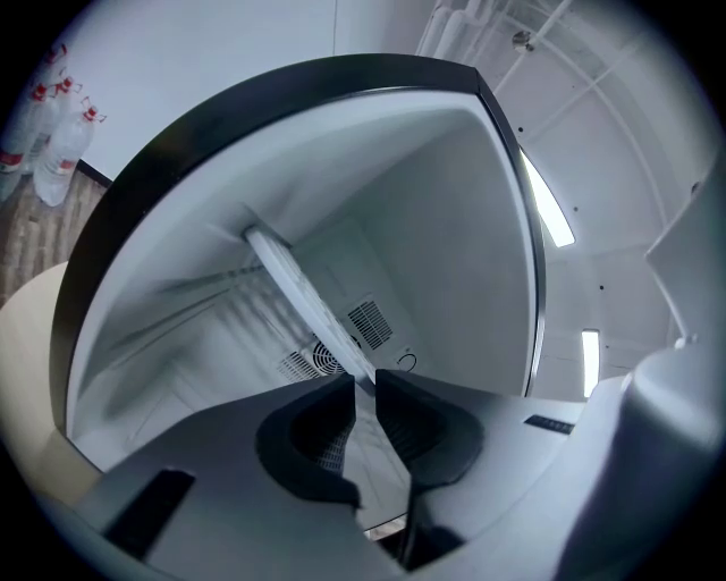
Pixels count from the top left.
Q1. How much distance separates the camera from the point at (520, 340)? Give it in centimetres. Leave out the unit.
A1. 10.5

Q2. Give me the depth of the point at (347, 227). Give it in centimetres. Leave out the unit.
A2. 23.6

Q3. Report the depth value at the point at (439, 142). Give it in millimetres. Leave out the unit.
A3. 76

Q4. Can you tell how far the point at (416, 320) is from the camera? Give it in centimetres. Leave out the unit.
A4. 27.0

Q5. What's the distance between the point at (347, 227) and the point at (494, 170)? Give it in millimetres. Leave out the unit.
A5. 195

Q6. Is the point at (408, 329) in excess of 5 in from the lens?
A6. Yes

